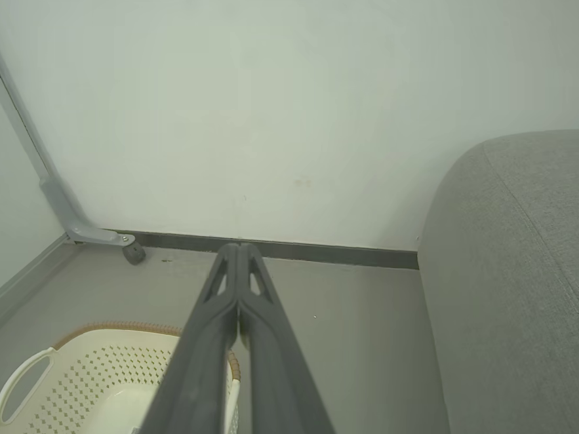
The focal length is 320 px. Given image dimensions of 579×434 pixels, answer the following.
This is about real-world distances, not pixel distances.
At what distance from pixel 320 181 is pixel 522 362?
461 millimetres

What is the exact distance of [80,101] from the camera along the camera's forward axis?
65.3cm

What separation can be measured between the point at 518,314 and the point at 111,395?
0.592 m

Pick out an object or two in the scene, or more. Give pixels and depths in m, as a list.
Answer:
- large grey woven-fabric sofa (553,280): 0.269 m

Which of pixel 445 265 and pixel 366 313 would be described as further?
pixel 366 313

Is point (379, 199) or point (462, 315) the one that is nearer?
point (462, 315)

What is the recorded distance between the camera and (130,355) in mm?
475

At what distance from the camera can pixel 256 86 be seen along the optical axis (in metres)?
0.578

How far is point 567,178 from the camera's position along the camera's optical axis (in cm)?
35.0

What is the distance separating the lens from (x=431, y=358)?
0.551 metres

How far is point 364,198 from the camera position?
663 millimetres

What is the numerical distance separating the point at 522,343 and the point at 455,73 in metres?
0.408

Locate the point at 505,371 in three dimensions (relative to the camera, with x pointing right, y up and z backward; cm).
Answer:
(18.1, -13.0, -27.0)

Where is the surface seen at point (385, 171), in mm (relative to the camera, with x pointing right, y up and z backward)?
(177, 84, -622)

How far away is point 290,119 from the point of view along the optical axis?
0.600 metres

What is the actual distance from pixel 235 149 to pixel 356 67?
0.864 ft

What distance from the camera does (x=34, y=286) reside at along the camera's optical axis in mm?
719

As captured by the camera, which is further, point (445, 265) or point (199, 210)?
point (199, 210)
